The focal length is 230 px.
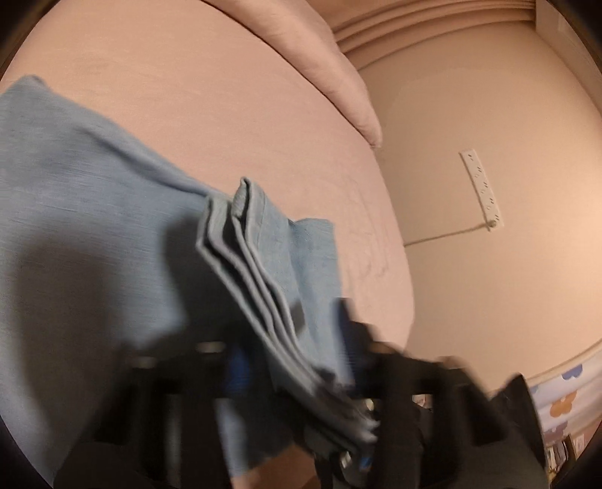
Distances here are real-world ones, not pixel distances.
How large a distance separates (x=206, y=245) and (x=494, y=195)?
1081mm

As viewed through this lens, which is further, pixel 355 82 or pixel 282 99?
pixel 355 82

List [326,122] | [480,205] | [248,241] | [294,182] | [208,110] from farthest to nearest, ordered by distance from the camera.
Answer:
[480,205], [326,122], [294,182], [208,110], [248,241]

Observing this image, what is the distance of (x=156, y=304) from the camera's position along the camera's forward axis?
10.3cm

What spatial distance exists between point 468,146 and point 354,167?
2.371ft

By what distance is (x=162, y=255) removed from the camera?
0.11m

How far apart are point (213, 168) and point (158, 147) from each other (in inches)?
1.91

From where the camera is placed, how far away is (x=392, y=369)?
64mm

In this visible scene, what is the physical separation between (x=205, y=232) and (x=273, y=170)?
155 millimetres

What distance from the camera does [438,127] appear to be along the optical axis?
795 millimetres

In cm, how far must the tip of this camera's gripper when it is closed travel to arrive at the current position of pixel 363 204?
34.7

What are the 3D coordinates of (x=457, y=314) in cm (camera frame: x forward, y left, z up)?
(82.3, -68.9, -29.5)

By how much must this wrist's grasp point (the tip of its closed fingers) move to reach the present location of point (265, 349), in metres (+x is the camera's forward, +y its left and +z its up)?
(-0.046, 0.014, -0.006)

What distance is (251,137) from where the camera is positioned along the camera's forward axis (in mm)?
210

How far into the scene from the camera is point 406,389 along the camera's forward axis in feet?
0.17

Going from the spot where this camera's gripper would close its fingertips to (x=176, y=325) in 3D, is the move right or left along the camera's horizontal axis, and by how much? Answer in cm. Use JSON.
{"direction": "left", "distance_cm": 6.6}

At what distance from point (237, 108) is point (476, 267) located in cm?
101.5

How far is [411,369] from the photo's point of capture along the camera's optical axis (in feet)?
0.21

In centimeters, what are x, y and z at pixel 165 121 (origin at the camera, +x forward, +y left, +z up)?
(13.2, 10.0, 9.3)

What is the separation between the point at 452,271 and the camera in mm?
832

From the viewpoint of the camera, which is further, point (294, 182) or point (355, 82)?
point (355, 82)

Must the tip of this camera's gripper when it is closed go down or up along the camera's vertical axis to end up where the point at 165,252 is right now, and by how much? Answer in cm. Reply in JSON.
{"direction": "up", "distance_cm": 3.2}

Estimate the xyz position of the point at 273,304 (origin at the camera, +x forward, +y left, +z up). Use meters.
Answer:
(0.091, 0.011, -0.023)

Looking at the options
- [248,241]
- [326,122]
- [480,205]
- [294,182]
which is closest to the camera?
[248,241]

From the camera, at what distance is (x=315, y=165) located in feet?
1.01

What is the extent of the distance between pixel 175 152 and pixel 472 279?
106.0 centimetres

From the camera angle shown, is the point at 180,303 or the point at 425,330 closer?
the point at 180,303
